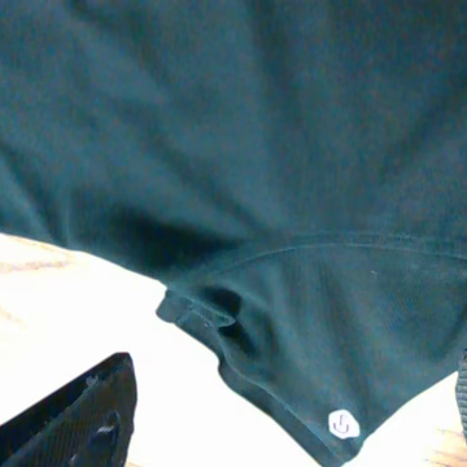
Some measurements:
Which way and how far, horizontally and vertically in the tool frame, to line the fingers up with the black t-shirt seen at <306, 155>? 6mm to the right / 22mm up
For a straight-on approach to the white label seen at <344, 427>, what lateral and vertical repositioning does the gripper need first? 31mm to the right / 143mm down
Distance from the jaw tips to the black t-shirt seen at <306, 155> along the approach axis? Approx. 124mm
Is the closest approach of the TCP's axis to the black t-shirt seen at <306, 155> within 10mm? No
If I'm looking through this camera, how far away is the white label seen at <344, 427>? Approx. 255mm
